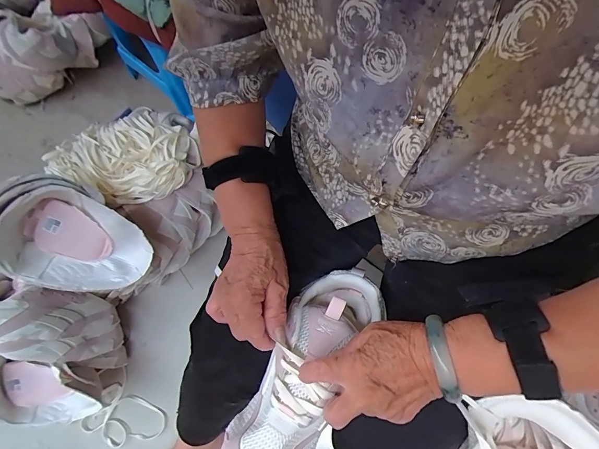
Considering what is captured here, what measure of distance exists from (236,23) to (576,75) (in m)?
0.243

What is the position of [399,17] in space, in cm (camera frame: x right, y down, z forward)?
(5.7, -11.7, 18.9)

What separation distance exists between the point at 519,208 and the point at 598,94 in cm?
8.1

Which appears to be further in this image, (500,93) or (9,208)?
(9,208)

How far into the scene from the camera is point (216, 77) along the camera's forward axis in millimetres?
303

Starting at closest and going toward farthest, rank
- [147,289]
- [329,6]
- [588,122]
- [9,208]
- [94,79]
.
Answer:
[588,122]
[329,6]
[9,208]
[147,289]
[94,79]

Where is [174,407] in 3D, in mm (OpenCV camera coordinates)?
(-250, 364, 669)

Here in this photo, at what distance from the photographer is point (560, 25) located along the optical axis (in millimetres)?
142

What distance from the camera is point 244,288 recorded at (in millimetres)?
308

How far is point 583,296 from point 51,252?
27.74 inches

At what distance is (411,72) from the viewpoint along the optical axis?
20.1 cm

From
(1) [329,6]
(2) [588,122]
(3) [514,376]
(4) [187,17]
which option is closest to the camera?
(2) [588,122]

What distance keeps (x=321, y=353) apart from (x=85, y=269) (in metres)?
0.466

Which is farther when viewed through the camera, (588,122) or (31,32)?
(31,32)

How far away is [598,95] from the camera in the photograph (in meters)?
0.157

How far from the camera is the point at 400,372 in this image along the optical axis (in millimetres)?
268

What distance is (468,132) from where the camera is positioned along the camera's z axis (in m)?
0.191

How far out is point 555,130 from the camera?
17.8 cm

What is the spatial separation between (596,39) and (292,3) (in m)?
0.168

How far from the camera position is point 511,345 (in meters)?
0.234

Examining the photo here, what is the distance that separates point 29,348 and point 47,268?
0.131m

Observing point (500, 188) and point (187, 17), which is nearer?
point (500, 188)

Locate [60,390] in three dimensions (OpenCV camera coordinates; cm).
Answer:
(-45.7, 31.8, 64.3)
